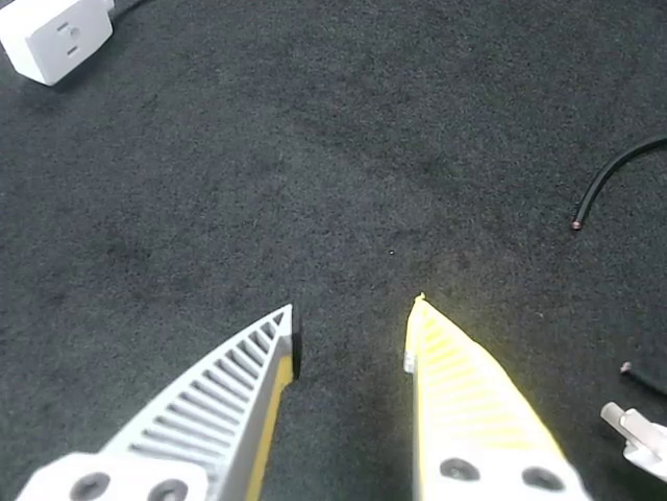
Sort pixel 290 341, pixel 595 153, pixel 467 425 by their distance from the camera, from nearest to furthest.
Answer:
pixel 467 425
pixel 290 341
pixel 595 153

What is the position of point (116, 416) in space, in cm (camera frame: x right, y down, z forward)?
(-6.7, 5.6, 15.4)

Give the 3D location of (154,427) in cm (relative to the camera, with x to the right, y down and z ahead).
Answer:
(-3.0, 3.3, 8.5)

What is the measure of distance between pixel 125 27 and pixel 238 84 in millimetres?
70

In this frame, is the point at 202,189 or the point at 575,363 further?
the point at 202,189

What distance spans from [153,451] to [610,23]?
289 mm

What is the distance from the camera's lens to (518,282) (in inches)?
7.05

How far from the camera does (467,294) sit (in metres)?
0.18

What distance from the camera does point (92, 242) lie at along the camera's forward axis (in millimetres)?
183

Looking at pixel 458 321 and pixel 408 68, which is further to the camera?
pixel 408 68

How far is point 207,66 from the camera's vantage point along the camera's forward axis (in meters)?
0.23

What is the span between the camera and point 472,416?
9.0 cm

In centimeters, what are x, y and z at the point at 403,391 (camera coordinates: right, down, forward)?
(2.7, 4.9, 16.0)

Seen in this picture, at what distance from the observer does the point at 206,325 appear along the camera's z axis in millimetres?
169

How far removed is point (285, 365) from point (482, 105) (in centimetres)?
16.4

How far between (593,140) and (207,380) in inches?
7.78

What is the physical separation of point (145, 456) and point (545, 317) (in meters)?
0.14

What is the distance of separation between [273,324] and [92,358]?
82 millimetres

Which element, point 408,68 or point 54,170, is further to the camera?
point 408,68

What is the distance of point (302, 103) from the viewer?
220 mm

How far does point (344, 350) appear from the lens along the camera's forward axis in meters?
0.17

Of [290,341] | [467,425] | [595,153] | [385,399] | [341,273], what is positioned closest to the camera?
[467,425]

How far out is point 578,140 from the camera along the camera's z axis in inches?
8.33
